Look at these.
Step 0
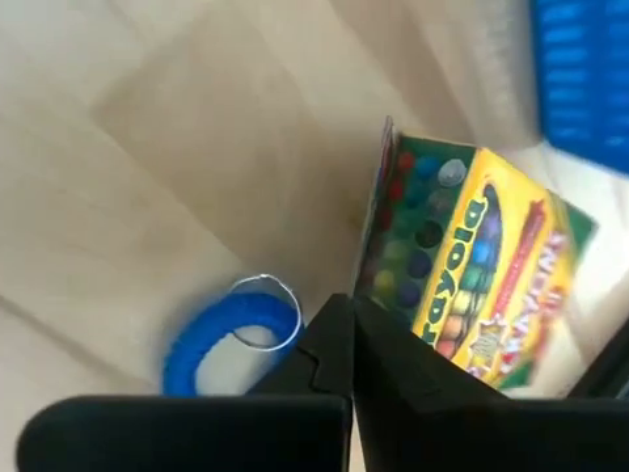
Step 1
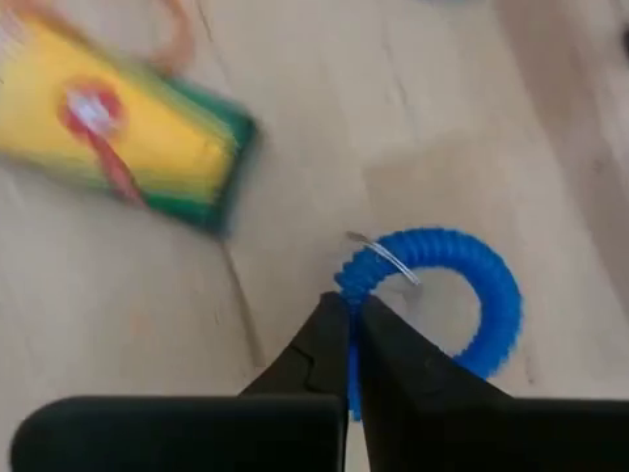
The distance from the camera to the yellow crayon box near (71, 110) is 0.102 metres.
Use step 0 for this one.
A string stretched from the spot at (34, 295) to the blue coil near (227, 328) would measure 0.051 metres.
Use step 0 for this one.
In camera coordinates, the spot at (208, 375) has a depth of 0.132 metres.
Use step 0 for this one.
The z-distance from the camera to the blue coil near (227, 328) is 0.128 metres.
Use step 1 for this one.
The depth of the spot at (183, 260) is 0.122 metres.
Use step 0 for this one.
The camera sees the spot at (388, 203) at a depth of 0.131 metres.
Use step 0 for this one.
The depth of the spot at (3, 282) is 0.101 metres.
